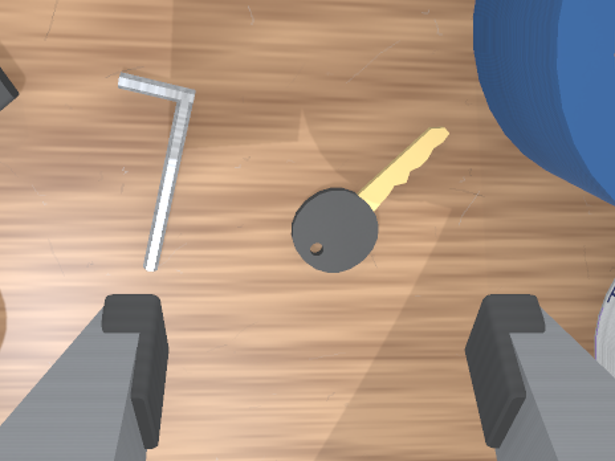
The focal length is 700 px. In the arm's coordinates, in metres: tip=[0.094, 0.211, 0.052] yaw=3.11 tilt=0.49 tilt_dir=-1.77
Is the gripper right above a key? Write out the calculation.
Key: pixel (353, 212)
Going straight down, the gripper lands at: (276, 205)
Offset right in the image: about 0.022 m
Offset up in the image: about -0.001 m
Image right, in the arm's axes = (cos(yaw), sin(yaw)) = (cos(3.11), sin(3.11)) = (-1.000, 0.032)
Image up, in the arm's axes = (-sin(yaw), cos(yaw)) = (-0.032, -1.000)
Move = offset right * image right + offset up * image up = 0.022 * (-1.000, 0.032) + (-0.001) * (-0.032, -1.000) = (-0.022, 0.002) m
Goal = tip + move = (0.094, 0.211) + (-0.022, 0.002) = (0.072, 0.213) m
Distance to move = sqrt((-0.022)^2 + 0.002^2) = 0.022 m
Lined up (within 0.02 m)? 0.022 >= 0.02, so no
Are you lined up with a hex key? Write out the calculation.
Hex key: pixel (171, 154)
Going straight down, the gripper lands at: (276, 205)
Offset right in the image: about -0.029 m
Offset up in the image: about 0.016 m
Image right, in the arm's axes = (cos(yaw), sin(yaw)) = (cos(3.11), sin(3.11)) = (-1.000, 0.032)
Image up, in the arm's axes = (-sin(yaw), cos(yaw)) = (-0.032, -1.000)
Move = offset right * image right + offset up * image up = -0.029 * (-1.000, 0.032) + 0.016 * (-0.032, -1.000) = (0.028, -0.017) m
Goal = tip + move = (0.094, 0.211) + (0.028, -0.017) = (0.122, 0.194) m
Distance to move = sqrt(0.028^2 + (-0.017)^2) = 0.033 m
Lined up (within 0.02 m)? 0.033 >= 0.02, so no
